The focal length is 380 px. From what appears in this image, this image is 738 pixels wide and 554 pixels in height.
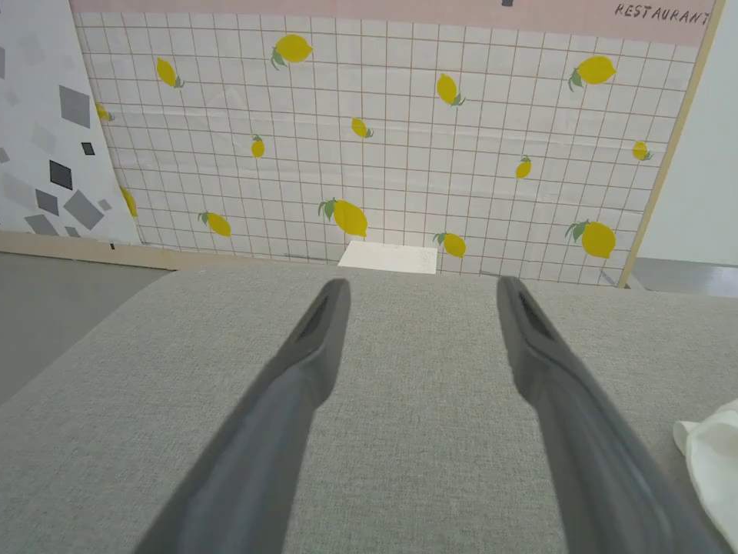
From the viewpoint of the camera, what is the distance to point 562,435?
0.225 ft

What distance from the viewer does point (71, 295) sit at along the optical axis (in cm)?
105.3

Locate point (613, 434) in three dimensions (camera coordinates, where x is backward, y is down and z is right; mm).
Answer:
(-63, 28, 43)

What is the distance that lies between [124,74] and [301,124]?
39.9 cm

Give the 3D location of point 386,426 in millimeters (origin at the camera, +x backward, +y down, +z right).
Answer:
(-241, 94, 11)

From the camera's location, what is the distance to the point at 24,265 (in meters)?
1.18

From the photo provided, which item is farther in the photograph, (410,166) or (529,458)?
(410,166)

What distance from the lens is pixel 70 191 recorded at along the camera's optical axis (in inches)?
40.59

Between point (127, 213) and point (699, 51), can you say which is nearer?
point (699, 51)

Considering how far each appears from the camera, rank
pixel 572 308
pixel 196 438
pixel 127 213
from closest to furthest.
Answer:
pixel 196 438 < pixel 572 308 < pixel 127 213

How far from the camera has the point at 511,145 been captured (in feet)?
2.56

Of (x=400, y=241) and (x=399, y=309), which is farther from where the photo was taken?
(x=400, y=241)

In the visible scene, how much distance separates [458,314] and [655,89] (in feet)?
2.31

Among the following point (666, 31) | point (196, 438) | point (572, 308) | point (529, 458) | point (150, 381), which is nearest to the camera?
point (529, 458)

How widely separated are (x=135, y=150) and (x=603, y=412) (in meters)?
1.11

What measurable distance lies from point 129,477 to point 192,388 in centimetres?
6.5

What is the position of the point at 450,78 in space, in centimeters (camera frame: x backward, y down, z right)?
(-73.6, -40.1, 16.2)

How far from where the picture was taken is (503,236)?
0.89 metres

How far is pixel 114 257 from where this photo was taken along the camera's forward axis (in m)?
1.14

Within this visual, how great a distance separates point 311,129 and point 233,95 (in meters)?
0.18

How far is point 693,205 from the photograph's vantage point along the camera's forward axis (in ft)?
3.04

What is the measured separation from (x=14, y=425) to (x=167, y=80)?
809 millimetres

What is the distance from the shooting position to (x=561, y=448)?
67 mm
